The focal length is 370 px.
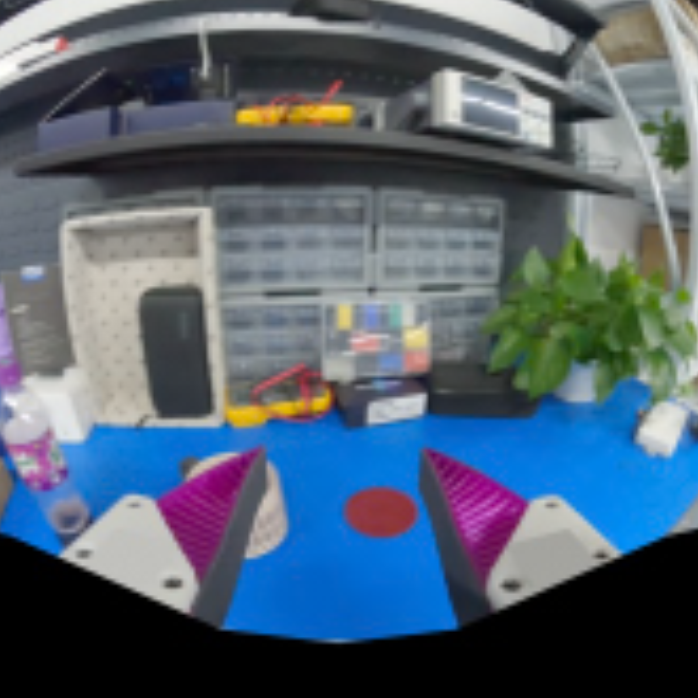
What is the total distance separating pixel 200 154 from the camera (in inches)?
20.63

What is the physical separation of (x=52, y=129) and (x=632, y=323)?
0.912 m

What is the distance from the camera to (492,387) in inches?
23.24

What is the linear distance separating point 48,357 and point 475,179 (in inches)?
39.20

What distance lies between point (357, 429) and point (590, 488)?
0.382 meters

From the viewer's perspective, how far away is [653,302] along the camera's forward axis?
0.379 metres

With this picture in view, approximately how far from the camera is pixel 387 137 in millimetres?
433

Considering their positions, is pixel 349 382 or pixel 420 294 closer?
pixel 349 382

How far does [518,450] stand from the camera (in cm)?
52.3

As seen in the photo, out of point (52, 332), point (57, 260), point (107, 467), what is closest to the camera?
point (107, 467)

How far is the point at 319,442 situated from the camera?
1.838 ft

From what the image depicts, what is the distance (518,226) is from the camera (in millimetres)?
862

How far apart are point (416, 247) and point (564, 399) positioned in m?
0.433

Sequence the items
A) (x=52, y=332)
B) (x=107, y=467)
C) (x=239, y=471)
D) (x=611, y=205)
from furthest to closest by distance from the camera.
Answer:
1. (x=611, y=205)
2. (x=52, y=332)
3. (x=107, y=467)
4. (x=239, y=471)

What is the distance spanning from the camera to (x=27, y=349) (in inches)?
18.26

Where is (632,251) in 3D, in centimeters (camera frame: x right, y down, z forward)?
(96.1, -29.2, 93.5)

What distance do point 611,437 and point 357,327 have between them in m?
0.504

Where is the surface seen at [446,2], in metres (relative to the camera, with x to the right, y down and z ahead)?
(0.265, -0.875, 0.597)

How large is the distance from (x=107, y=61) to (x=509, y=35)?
0.943 m

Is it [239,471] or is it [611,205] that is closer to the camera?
[239,471]

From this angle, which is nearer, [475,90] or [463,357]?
[475,90]

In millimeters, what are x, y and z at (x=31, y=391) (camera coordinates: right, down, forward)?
(-291, 51, 243)

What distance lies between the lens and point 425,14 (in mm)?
567
